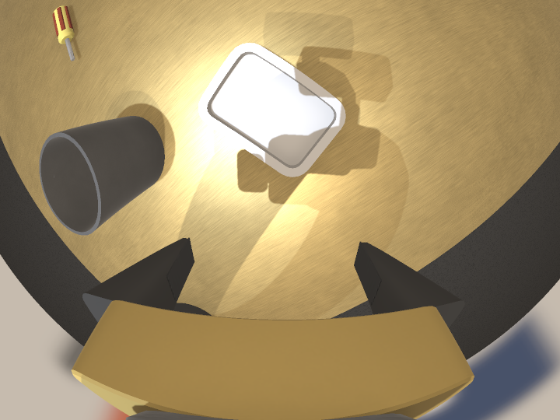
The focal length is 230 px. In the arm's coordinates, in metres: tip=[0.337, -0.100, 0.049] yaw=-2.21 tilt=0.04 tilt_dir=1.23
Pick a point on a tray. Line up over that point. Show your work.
Tray: pixel (271, 110)
Where the gripper would land: (279, 184)
Gap right in the image ≈ -0.009 m
Gap up in the image ≈ 0.068 m
Image right, in the arm's axes = (cos(yaw), sin(yaw)) = (cos(-2.21), sin(-2.21)) = (-0.597, -0.803)
Image up, in the arm's axes = (-sin(yaw), cos(yaw)) = (0.803, -0.597)
Move = gap right · image right + gap up · image up = -0.009 · (-0.597, -0.803) + 0.068 · (0.803, -0.597) = (0.060, -0.033) m
Target = tip + move = (0.337, -0.100) + (0.060, -0.033) = (0.397, -0.133) m
Distance to move = √(0.060² + (-0.033)²) = 0.068 m
Lined up already (within 0.02 m)? 0.068 ≥ 0.02, so no
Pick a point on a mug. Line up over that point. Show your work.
Mug: pixel (111, 162)
Where the gripper would land: (279, 184)
Gap right in the image ≈ -0.115 m
Gap up in the image ≈ 0.042 m
Image right, in the arm's axes = (cos(yaw), sin(yaw)) = (cos(-2.21), sin(-2.21)) = (-0.597, -0.803)
Image up, in the arm's axes = (-sin(yaw), cos(yaw)) = (0.803, -0.597)
Move = gap right · image right + gap up · image up = -0.115 · (-0.597, -0.803) + 0.042 · (0.803, -0.597) = (0.102, 0.067) m
Target = tip + move = (0.337, -0.100) + (0.102, 0.067) = (0.439, -0.033) m
Distance to move = √(0.102² + 0.067²) = 0.122 m
Lined up already (within 0.02 m)? 0.122 ≥ 0.02, so no
